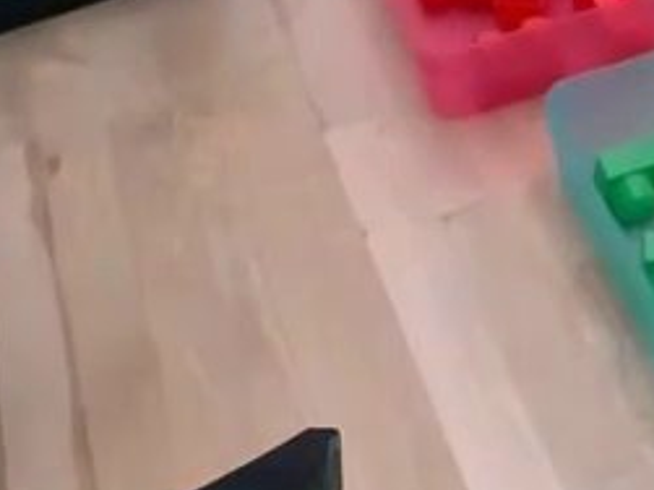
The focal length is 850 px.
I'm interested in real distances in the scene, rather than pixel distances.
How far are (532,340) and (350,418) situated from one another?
11.2cm

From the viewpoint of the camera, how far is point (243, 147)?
598mm

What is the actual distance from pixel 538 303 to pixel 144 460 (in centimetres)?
23.9

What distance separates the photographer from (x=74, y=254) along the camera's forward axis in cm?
57.7

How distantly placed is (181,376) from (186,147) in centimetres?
17.6

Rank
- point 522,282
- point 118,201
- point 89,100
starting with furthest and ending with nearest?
1. point 89,100
2. point 118,201
3. point 522,282

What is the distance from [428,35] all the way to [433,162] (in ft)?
0.365

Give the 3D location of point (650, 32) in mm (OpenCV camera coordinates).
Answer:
(209, -138, 527)

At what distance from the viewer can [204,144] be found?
0.607 m

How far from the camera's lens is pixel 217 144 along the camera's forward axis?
605mm

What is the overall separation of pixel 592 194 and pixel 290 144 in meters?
0.224

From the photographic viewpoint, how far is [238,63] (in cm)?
64.5

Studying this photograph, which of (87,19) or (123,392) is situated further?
(87,19)

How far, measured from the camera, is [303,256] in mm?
536

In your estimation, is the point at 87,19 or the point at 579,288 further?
the point at 87,19

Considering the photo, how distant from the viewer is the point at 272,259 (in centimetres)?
54.0

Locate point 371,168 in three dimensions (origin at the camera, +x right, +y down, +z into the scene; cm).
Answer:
(3.2, -5.0, 56.4)

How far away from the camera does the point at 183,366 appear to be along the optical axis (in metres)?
0.511

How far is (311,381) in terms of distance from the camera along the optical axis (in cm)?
48.6

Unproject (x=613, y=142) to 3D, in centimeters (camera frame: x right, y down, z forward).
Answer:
(17.9, -6.4, 50.8)

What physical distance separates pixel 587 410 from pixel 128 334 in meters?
0.277

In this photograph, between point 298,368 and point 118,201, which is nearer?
point 298,368

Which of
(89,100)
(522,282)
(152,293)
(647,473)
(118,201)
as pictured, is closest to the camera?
(647,473)
